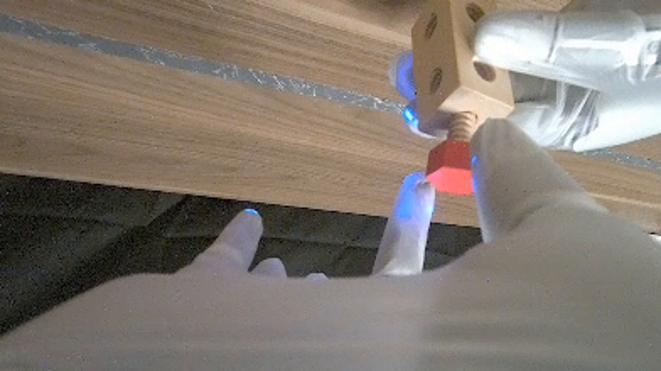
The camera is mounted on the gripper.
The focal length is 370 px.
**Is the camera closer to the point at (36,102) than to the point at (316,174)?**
Yep

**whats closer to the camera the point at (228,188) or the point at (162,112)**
The point at (162,112)

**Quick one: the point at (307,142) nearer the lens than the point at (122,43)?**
Nope

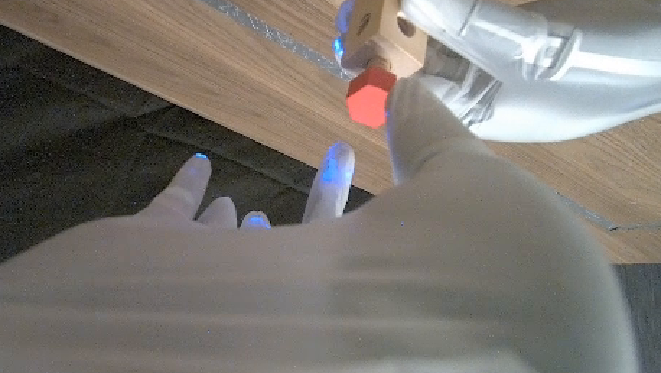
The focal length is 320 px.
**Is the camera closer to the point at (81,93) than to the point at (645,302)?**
Yep

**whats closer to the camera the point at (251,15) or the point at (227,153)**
The point at (251,15)

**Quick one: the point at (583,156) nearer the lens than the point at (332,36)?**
Nope

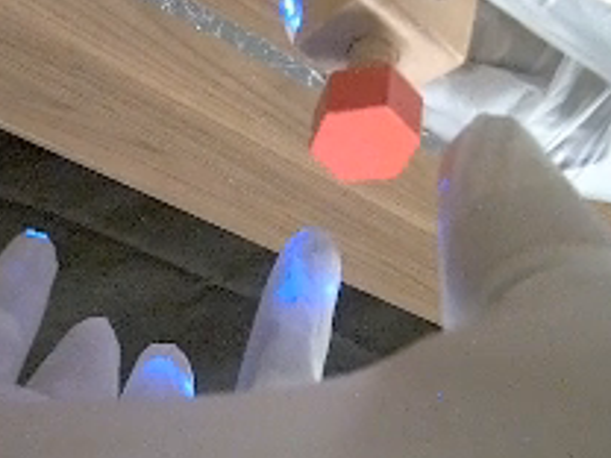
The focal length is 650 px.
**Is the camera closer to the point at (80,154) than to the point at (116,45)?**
Nope

